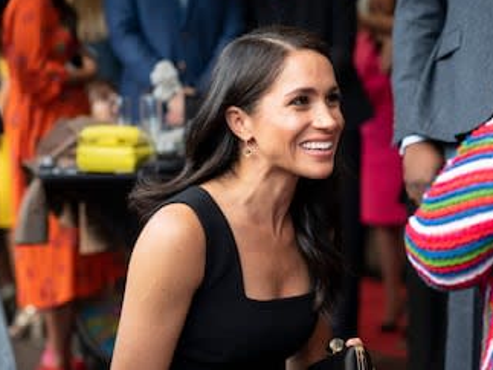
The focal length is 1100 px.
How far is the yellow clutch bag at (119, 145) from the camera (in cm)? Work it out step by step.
Edges: (76, 147), (154, 150)
Real size ~ 25.2 cm
Apparent size = sqrt((154 - 76)**2 + (150 - 147)**2) = 78 px
Depth = focal length * real size / apparent size = 1100 * 25.2 / 78 = 355.4 cm
